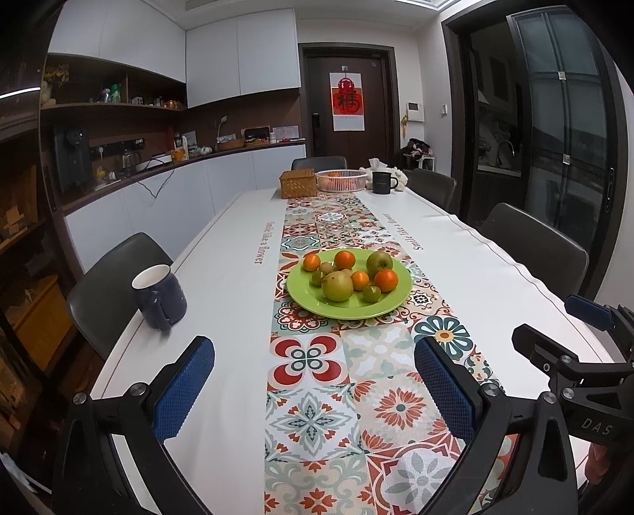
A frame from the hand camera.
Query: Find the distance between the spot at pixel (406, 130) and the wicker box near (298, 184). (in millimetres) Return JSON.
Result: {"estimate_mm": 1838}
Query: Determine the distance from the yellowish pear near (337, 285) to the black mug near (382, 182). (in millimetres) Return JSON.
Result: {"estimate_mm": 806}
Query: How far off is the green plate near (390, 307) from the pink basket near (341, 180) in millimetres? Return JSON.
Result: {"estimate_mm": 833}
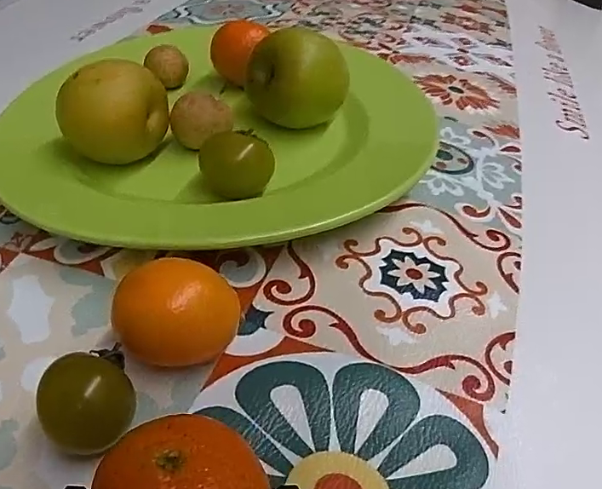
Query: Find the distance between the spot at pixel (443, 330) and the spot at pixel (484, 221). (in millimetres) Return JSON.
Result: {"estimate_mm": 70}
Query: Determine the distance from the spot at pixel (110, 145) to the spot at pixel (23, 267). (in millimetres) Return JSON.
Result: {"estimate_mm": 63}
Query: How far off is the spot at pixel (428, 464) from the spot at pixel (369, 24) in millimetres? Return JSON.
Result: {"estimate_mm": 373}
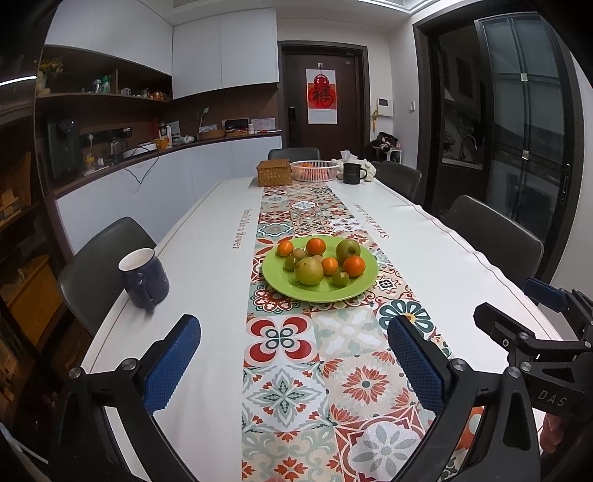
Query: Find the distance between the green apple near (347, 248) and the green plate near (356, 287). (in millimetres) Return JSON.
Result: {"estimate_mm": 91}
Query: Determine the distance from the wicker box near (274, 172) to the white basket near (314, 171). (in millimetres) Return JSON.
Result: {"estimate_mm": 199}
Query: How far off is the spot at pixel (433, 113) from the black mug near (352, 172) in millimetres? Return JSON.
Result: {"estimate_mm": 1430}
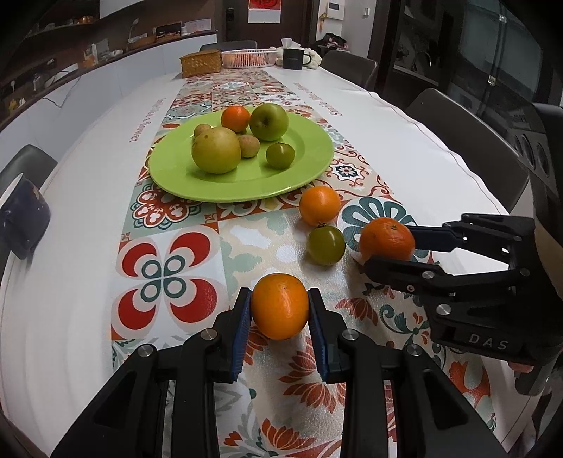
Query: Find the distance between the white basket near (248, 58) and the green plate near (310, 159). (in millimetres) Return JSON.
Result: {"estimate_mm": 790}
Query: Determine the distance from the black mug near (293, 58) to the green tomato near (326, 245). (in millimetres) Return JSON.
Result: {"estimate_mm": 886}
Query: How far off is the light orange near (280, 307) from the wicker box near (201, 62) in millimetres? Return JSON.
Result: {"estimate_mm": 922}
